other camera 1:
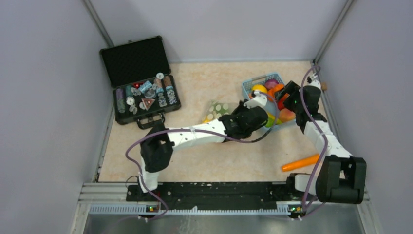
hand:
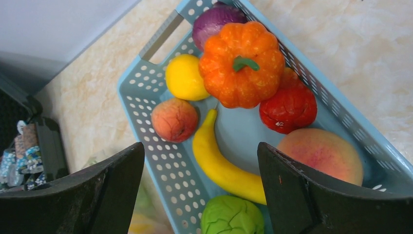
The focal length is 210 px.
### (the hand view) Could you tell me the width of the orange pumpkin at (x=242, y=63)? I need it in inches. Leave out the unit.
2.9

